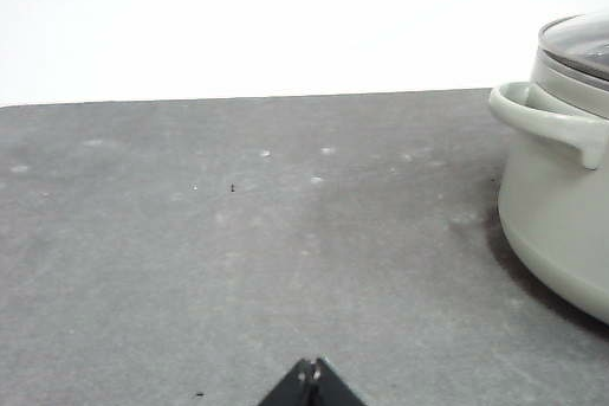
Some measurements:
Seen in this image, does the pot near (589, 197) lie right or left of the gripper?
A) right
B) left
A
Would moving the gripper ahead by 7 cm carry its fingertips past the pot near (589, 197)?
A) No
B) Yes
A
